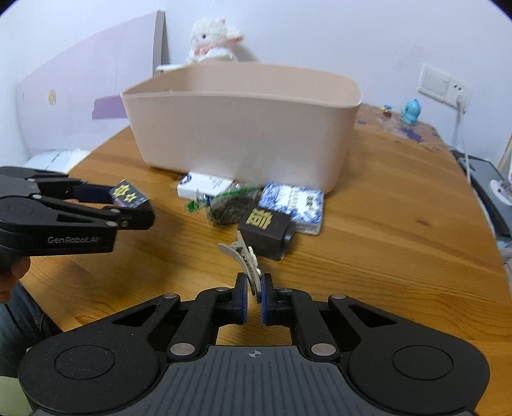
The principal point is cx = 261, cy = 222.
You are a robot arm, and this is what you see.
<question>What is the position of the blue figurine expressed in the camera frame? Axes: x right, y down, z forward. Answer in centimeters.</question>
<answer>(37.9, -27.3, 44.4)</answer>
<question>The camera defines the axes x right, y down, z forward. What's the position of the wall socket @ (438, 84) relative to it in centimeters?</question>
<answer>(47.9, -36.7, 40.7)</answer>
